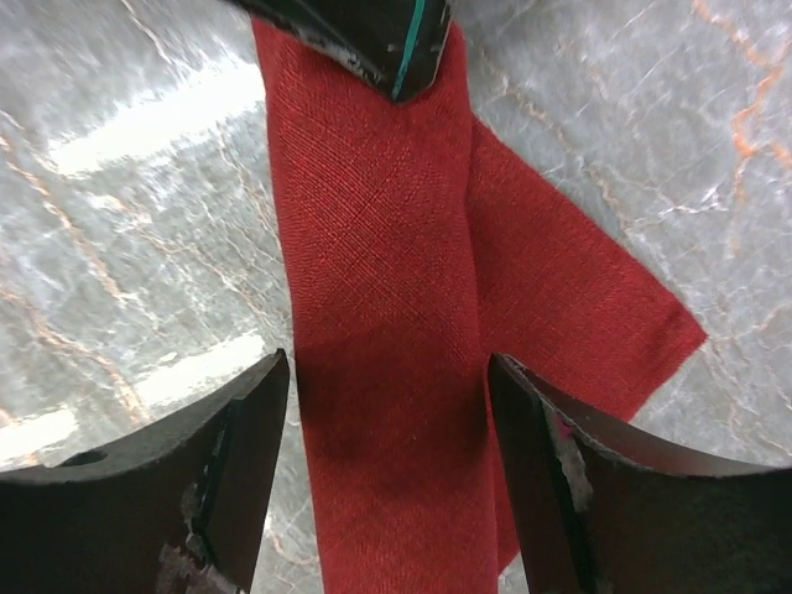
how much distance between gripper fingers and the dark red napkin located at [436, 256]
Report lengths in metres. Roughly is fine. about 0.04 meters
